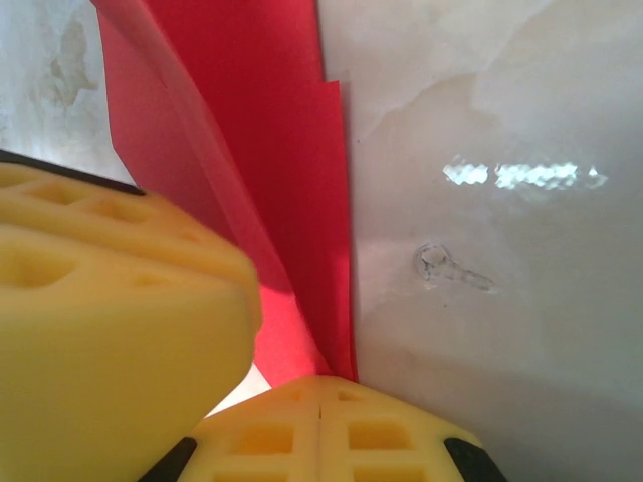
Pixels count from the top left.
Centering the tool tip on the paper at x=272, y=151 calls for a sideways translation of 1 cm to the left.
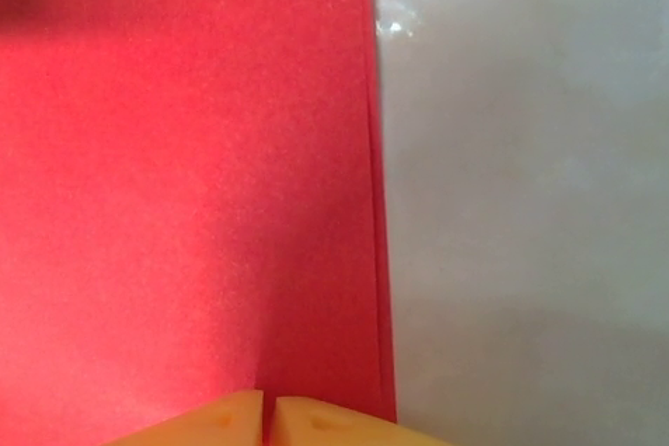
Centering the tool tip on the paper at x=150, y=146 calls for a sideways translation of 2 cm to the left.
